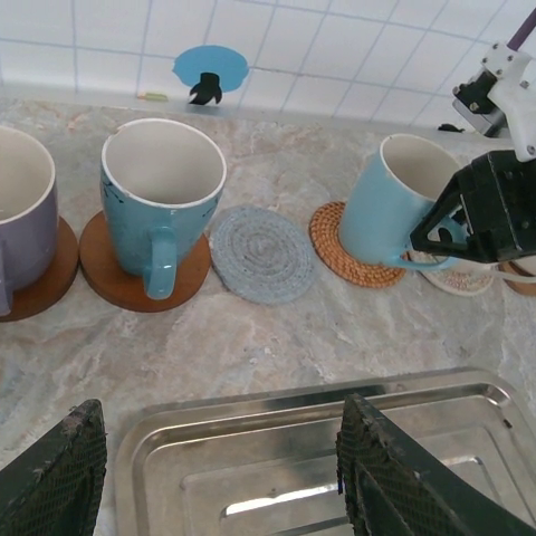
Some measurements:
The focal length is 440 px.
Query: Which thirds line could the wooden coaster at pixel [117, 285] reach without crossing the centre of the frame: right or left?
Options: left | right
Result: left
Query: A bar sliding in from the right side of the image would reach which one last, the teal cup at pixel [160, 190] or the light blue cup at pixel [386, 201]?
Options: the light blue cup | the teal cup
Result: the teal cup
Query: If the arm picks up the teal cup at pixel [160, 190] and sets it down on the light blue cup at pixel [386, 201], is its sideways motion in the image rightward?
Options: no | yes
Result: yes
